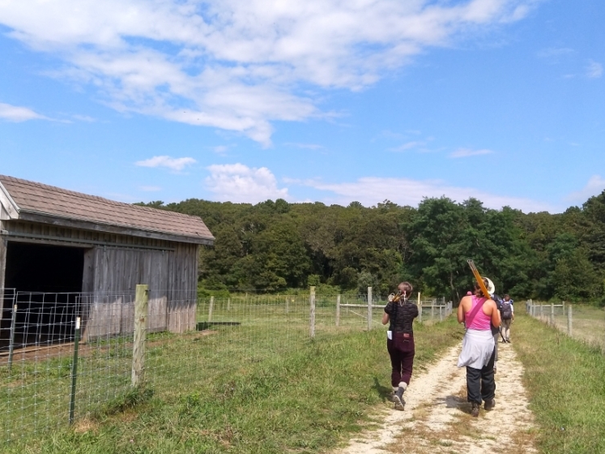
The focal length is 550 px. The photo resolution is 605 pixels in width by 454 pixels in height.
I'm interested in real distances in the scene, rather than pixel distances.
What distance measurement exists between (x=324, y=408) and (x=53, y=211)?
870 cm

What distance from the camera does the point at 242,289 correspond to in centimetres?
6371

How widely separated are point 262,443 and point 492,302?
3669 millimetres

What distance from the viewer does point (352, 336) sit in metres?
14.0

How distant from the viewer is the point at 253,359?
1077cm

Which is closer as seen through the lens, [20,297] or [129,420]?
[129,420]

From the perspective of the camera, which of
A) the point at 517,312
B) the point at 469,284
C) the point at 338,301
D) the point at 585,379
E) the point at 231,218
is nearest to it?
the point at 585,379

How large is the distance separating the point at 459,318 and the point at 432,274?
44.7 metres

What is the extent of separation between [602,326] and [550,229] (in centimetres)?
4861

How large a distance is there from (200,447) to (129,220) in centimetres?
1123

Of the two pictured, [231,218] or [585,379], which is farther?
[231,218]

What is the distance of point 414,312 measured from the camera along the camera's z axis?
7788 mm

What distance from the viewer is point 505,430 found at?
6555 mm

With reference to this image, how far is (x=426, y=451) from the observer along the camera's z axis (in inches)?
224

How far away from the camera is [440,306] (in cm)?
2432

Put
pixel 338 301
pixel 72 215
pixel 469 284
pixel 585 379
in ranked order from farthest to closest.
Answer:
pixel 469 284 → pixel 338 301 → pixel 72 215 → pixel 585 379

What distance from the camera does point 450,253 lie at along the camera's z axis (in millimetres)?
51099

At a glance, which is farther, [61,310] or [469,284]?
[469,284]

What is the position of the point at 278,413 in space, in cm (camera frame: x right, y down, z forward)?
(-29, 224, 661)

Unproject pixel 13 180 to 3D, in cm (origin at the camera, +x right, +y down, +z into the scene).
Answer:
(-644, -104, 1266)

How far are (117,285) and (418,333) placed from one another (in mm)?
8839

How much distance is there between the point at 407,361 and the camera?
25.7 ft

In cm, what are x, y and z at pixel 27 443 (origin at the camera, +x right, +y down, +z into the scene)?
(-257, 204, 532)
